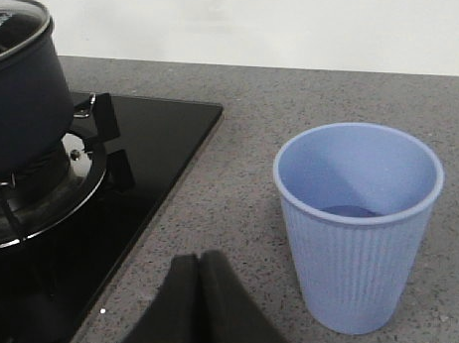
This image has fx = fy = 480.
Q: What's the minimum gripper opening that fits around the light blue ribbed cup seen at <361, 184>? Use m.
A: 0.073 m
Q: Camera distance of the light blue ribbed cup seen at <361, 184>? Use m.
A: 0.298 m
